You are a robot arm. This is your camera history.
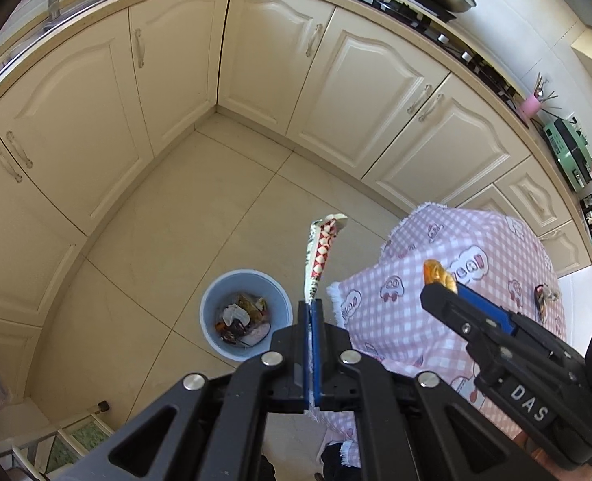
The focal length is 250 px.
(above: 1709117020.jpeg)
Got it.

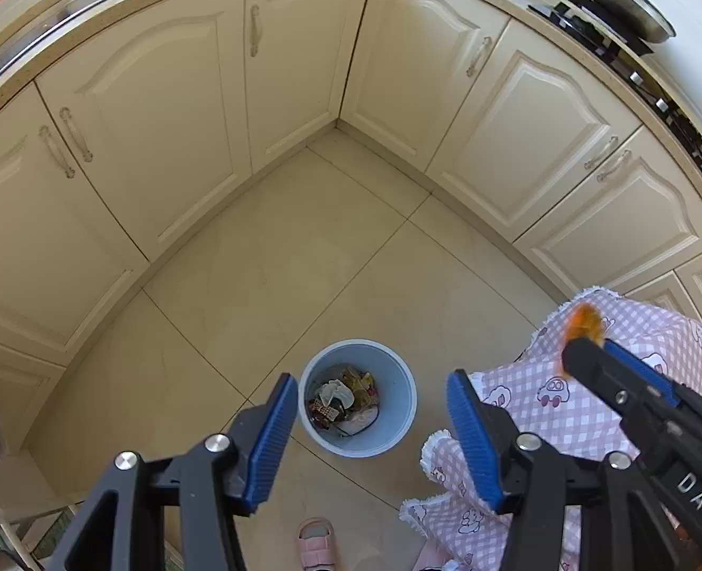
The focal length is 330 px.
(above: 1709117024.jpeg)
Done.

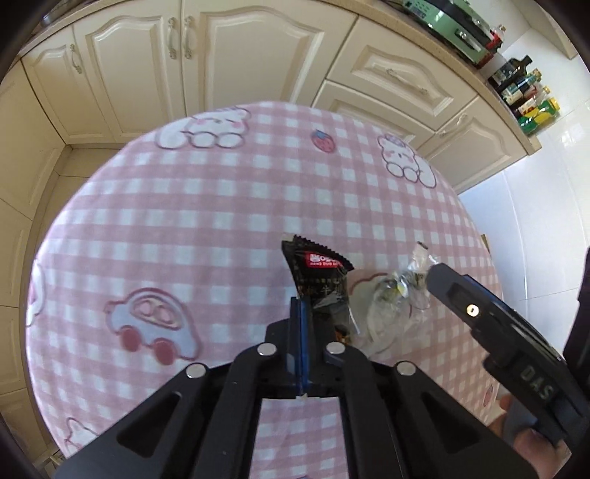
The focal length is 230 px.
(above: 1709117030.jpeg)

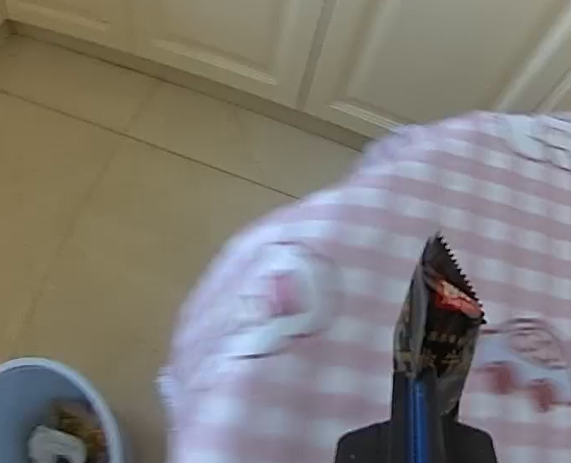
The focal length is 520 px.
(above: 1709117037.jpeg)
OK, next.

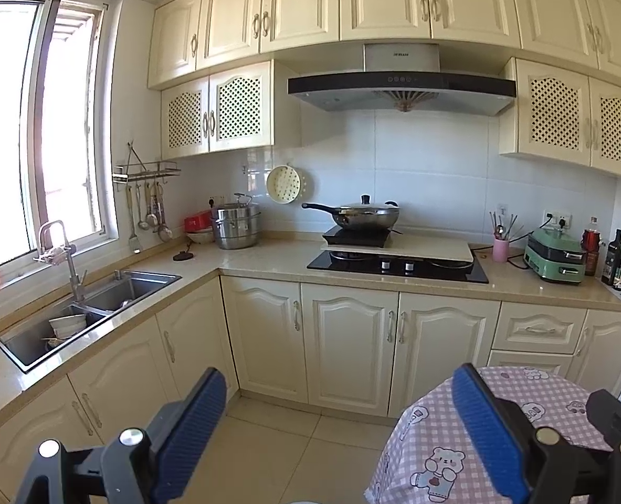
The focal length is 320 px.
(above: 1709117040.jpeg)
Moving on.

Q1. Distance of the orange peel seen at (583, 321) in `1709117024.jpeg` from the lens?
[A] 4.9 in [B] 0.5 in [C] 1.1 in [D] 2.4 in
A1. [A]

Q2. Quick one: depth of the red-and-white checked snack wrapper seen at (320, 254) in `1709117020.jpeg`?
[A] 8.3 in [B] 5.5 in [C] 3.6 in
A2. [B]

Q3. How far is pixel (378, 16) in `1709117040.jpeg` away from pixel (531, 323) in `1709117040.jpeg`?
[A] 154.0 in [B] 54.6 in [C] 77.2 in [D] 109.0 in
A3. [B]

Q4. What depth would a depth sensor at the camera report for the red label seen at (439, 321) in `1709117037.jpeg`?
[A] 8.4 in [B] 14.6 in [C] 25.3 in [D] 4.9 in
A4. [D]

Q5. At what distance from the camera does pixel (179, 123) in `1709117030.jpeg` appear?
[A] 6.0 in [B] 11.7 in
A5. [A]

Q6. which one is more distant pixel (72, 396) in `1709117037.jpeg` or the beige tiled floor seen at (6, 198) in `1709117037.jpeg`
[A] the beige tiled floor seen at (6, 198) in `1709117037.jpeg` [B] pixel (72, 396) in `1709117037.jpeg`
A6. [A]

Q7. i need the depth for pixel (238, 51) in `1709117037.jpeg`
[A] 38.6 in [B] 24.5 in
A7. [A]

